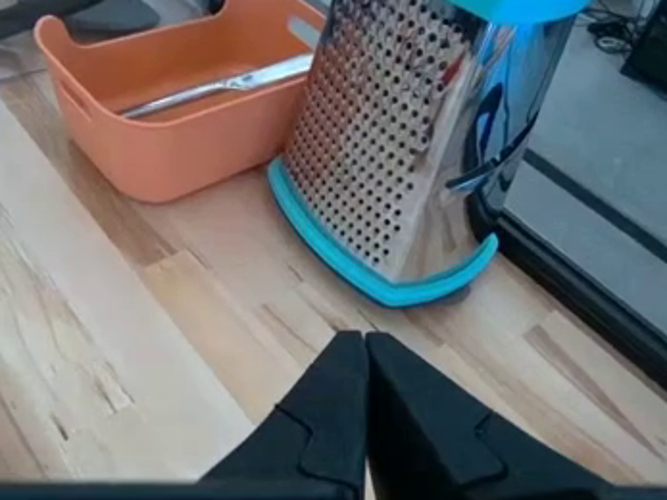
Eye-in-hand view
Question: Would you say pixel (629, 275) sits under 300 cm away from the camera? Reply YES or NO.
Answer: YES.

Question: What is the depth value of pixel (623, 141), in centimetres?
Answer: Around 231.3 cm.

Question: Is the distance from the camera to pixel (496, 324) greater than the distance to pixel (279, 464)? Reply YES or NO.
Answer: YES.

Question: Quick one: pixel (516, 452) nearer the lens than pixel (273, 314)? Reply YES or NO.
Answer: YES.

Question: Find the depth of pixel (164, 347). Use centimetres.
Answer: Around 35.2 cm.

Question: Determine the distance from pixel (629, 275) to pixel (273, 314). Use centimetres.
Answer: Around 167.4 cm.

